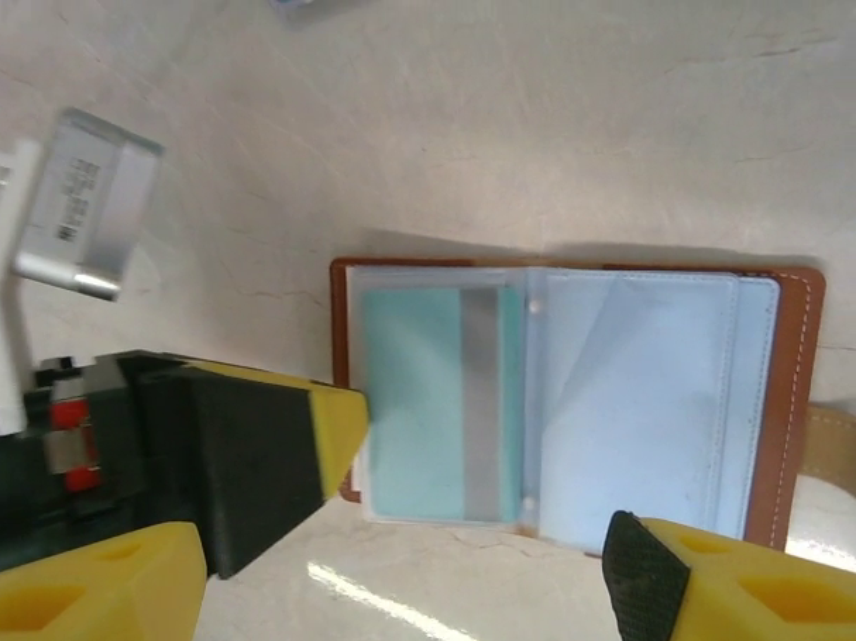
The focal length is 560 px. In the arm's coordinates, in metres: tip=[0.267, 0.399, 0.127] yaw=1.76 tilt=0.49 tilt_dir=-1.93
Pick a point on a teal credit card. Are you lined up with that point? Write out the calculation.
Teal credit card: at (443, 348)
Where the gripper would land: (535, 384)
Error right in the image ~ -0.033 m
Error up in the image ~ 0.009 m
Image right, in the arm's axes = (cos(yaw), sin(yaw)) = (cos(1.76), sin(1.76)) = (-0.188, 0.982)
Image up, in the arm's axes = (-sin(yaw), cos(yaw)) = (-0.982, -0.188)
Move = error right * image right + error up * image up = -0.033 * (-0.188, 0.982) + 0.009 * (-0.982, -0.188) = (-0.003, -0.034) m
New position = tip + move = (0.267, 0.399) + (-0.003, -0.034) = (0.264, 0.365) m
Distance to move = sqrt((-0.003)**2 + (-0.034)**2) = 0.034 m
Lined up (within 0.02 m)? 0.034 >= 0.02, so no
